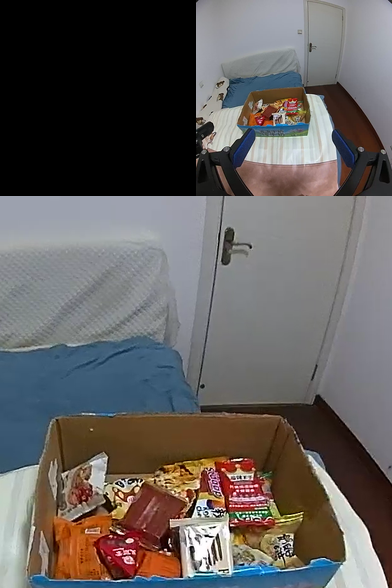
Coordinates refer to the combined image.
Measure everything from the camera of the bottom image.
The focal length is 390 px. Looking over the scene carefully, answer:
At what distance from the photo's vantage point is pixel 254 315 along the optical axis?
188.0 centimetres

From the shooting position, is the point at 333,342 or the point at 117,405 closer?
the point at 117,405

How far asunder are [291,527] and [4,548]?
350 millimetres

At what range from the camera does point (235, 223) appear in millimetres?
1595

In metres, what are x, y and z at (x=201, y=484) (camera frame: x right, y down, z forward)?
(0.008, 0.115, 0.491)

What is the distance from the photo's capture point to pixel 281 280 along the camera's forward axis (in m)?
1.820

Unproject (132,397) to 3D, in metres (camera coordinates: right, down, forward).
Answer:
(-0.200, 0.016, 1.244)

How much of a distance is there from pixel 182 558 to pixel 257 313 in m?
1.617

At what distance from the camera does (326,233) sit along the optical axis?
1737 millimetres

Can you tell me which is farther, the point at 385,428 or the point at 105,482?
the point at 385,428

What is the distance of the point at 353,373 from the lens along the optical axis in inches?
78.48

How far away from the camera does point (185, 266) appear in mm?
1651

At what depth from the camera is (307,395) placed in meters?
2.296

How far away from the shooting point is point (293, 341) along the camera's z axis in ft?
6.697

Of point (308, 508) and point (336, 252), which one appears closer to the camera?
point (308, 508)

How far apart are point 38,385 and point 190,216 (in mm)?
923

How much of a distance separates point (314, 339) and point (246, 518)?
70.47 inches
